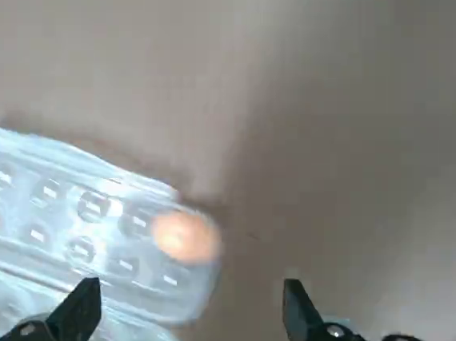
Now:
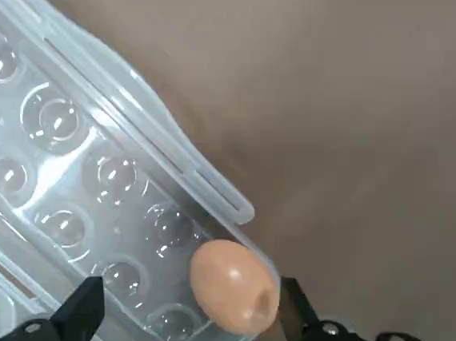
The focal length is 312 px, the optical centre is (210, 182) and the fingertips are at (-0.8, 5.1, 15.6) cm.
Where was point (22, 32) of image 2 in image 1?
[4, 151]
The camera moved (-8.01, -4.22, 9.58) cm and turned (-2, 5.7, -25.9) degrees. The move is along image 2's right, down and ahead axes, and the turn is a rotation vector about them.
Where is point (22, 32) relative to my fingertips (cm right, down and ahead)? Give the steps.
Match in image 1: (4, 151)
Lens distortion: small, but there's too little parallax to triangulate reliably
Depth by eye ≈ 16.9 cm
Right of the camera ≈ -10.3 cm
Down from the camera ≈ -8.3 cm
Offset = (right, down, depth) − fingertips = (-10.3, -8.3, 16.9) − (-0.8, 5.1, 15.6) = (-9.5, -13.4, 1.3) cm
Between the fingers? no
